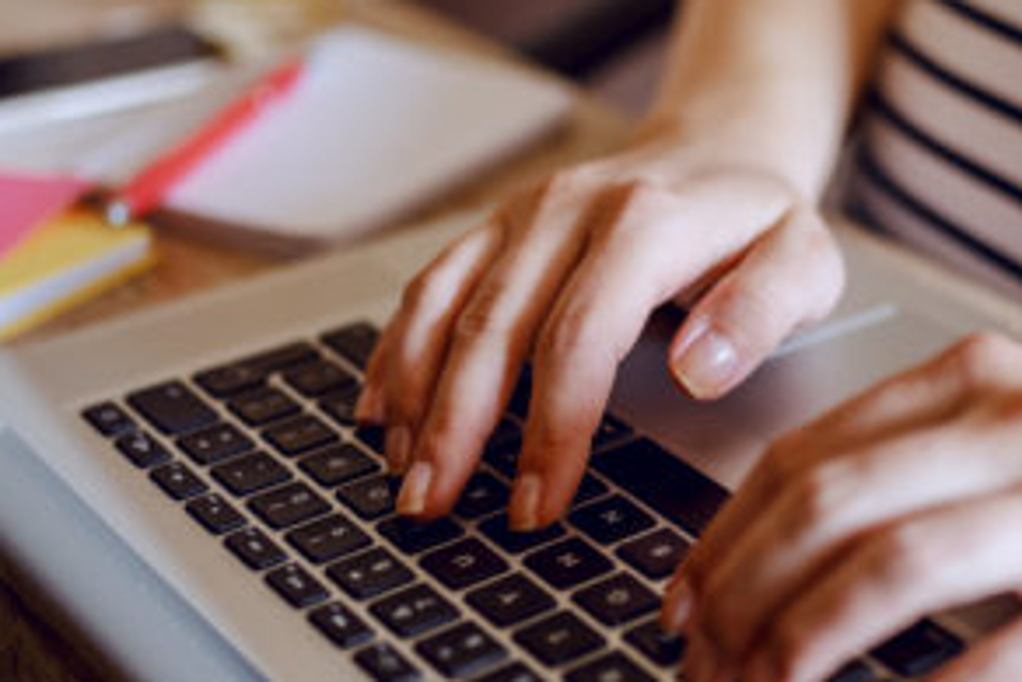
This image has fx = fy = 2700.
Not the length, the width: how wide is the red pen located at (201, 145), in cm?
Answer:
about 1.0 centimetres
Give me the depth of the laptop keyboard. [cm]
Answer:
about 64.2 centimetres
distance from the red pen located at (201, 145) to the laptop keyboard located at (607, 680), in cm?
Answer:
about 33.9 centimetres
